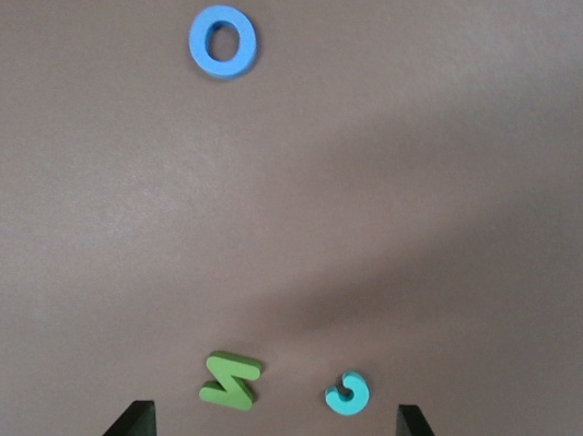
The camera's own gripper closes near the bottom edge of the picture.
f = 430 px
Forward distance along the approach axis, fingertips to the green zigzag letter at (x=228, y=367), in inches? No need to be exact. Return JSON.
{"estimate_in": 3}

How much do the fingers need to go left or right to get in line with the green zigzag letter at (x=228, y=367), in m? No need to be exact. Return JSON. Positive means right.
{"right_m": -0.03}

